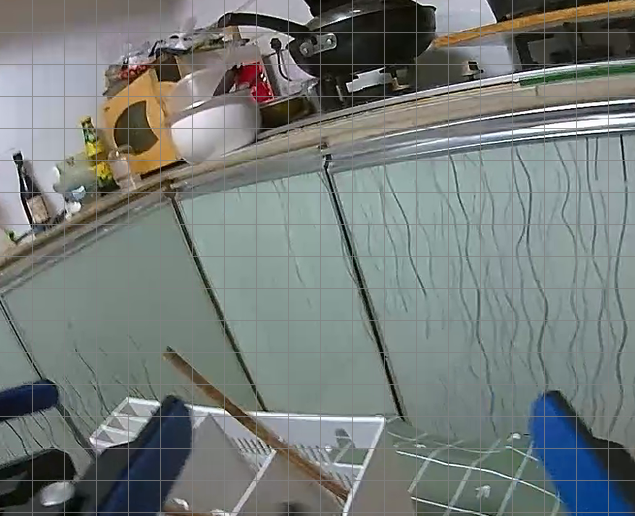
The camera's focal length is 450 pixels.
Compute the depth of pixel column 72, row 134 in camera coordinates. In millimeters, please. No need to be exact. about 1282 millimeters
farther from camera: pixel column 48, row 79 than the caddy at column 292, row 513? yes
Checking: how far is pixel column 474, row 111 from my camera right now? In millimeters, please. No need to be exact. about 485 millimeters
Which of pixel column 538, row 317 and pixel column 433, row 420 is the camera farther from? pixel column 433, row 420
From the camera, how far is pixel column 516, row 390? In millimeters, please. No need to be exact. about 616 millimeters
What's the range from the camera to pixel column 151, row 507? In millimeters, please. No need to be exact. about 83 millimeters
